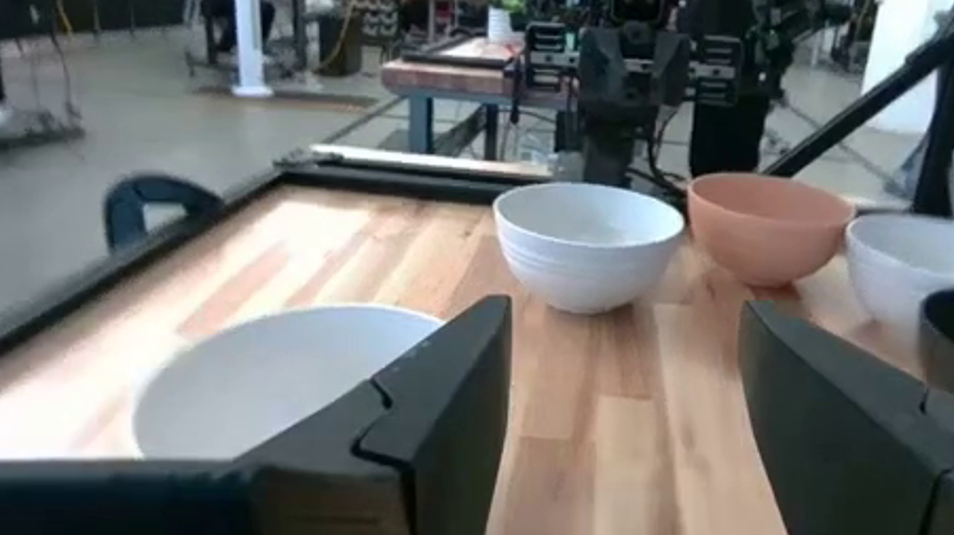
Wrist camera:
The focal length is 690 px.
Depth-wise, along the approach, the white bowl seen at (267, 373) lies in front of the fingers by 18.8 cm.
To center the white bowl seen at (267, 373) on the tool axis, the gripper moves 16.1 cm left and 13.1 cm down.
